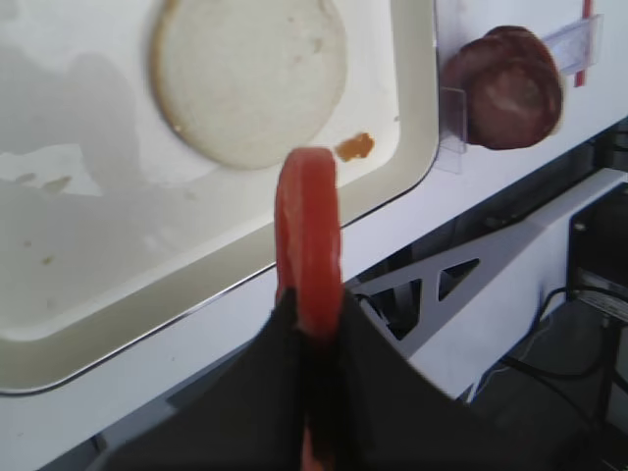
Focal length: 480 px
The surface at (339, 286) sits ten centimetres from the camera.
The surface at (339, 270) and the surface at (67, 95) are fifteen centimetres apart.
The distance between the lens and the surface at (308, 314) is ten centimetres.
